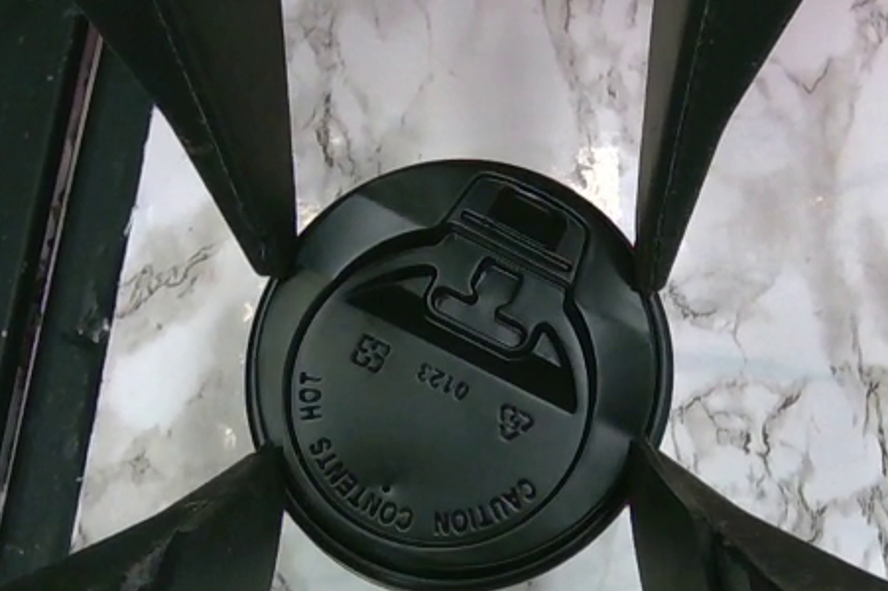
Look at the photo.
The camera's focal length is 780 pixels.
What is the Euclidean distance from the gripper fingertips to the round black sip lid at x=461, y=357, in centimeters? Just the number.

2.2

